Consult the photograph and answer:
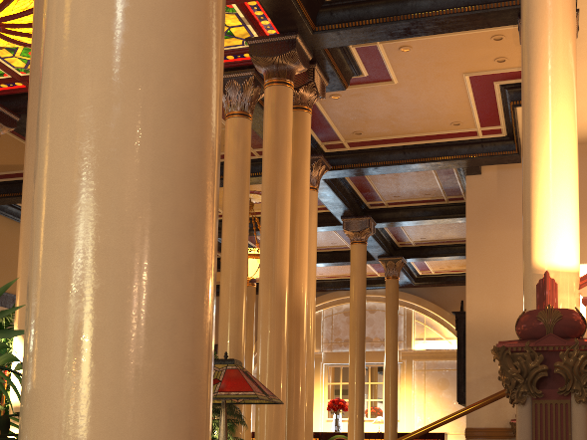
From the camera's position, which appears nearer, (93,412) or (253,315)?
(93,412)

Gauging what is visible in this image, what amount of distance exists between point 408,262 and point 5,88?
1390cm

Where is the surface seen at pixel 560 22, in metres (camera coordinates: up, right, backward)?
(1.26, 1.72, -5.83)

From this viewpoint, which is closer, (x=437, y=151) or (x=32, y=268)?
(x=32, y=268)

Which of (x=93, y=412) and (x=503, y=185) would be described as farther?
(x=503, y=185)

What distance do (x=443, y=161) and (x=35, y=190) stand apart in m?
14.0

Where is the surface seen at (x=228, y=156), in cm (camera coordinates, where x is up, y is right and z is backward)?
(81, -86, -1169)

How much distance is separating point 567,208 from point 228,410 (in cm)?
539

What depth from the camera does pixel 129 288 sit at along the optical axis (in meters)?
1.49

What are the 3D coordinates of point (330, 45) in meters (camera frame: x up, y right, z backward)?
(2.11, 0.43, -11.05)

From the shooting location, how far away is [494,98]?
13338 millimetres

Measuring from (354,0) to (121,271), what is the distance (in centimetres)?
947

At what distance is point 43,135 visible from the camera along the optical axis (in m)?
1.62

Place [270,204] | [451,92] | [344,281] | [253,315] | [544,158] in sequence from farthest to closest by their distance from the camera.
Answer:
[344,281]
[253,315]
[451,92]
[270,204]
[544,158]

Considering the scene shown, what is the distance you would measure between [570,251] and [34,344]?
451 cm

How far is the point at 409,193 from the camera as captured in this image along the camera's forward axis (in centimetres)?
1815

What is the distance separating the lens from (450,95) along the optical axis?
13.3m

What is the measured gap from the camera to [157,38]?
5.31ft

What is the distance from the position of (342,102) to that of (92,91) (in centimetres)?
1212

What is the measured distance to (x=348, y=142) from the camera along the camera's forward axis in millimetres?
15275

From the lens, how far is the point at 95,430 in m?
1.42

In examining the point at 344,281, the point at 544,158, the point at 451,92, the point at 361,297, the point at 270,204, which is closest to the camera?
the point at 544,158

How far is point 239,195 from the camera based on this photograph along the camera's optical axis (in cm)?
1152
